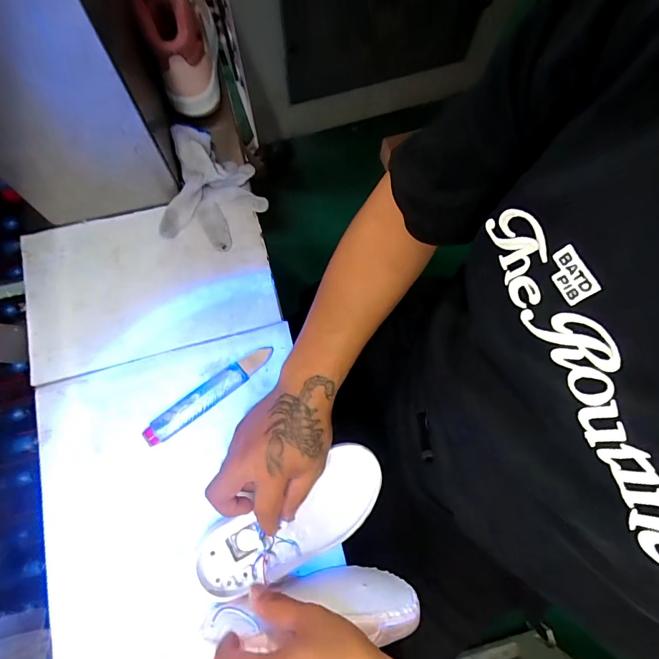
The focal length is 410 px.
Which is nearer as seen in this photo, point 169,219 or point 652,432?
point 652,432

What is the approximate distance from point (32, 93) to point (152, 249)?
0.186 meters

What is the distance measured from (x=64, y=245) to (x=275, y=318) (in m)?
0.284

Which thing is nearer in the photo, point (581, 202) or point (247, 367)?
point (581, 202)

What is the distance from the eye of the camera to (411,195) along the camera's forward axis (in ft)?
1.168

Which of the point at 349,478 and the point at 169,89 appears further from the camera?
the point at 169,89

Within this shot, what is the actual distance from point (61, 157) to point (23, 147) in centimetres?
3.3

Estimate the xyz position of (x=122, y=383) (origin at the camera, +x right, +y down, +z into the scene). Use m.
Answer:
(-0.239, 0.062, 0.470)

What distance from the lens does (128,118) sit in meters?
0.404

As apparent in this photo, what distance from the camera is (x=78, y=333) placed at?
19.05 inches

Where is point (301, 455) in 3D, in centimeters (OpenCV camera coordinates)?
(-2.6, 11.4, 36.7)

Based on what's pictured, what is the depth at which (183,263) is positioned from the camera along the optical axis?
0.514 metres

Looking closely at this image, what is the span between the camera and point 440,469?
39.5 centimetres

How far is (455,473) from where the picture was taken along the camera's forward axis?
0.365 meters

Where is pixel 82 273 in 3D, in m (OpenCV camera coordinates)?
(-0.304, -0.069, 0.502)

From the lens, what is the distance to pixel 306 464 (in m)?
0.374

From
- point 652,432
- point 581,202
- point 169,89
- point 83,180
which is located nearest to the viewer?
point 652,432

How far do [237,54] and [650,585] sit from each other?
46.85 inches

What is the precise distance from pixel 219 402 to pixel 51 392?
194mm

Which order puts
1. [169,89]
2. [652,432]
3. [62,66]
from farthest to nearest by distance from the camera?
[169,89] > [62,66] > [652,432]

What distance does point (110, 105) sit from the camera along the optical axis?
0.389 meters

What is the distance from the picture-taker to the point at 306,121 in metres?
1.287

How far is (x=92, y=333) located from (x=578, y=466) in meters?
0.500
